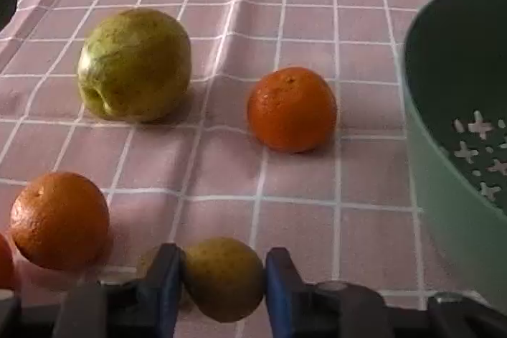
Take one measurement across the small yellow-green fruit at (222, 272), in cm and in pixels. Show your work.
Real size ≈ 2.3 cm
Edges: (220, 237), (227, 322)
Apparent size = √((227 - 220)² + (322 - 237)²) = 85 px
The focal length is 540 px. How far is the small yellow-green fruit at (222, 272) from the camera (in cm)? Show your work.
Depth = focal length × real size / apparent size = 540 × 2.3 / 85 = 14.6 cm
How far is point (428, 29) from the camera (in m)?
0.236
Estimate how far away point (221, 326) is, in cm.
21.8
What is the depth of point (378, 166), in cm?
27.4
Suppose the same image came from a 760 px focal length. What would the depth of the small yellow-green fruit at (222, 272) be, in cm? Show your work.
Depth = focal length × real size / apparent size = 760 × 2.3 / 85 = 20.6 cm
